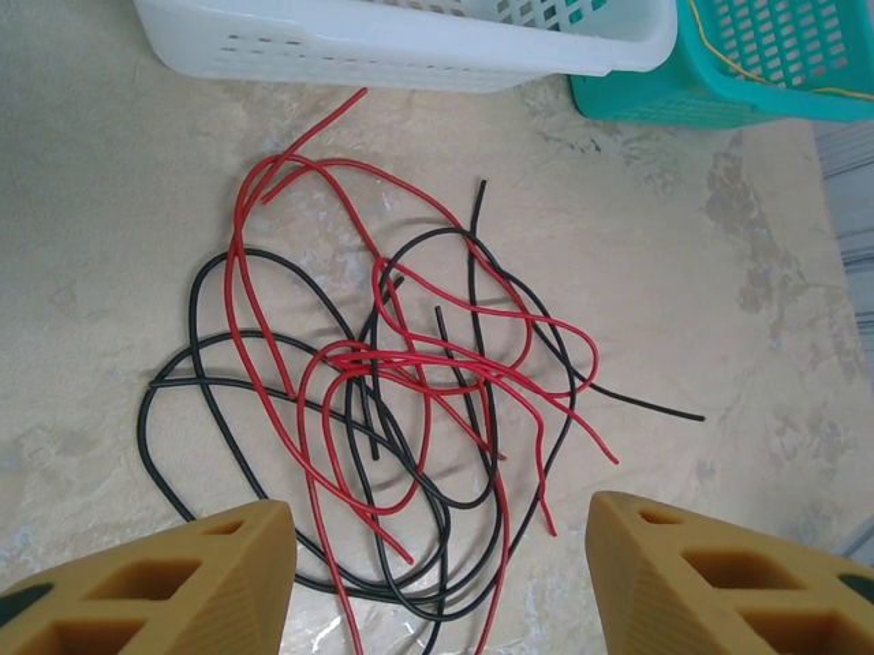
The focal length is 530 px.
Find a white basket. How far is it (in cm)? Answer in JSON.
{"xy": [456, 44], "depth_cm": 18.8}
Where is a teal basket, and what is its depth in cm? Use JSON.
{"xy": [806, 47], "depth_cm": 42.8}
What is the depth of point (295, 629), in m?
0.233
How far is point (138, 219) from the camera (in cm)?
22.2
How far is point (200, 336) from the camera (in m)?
0.229
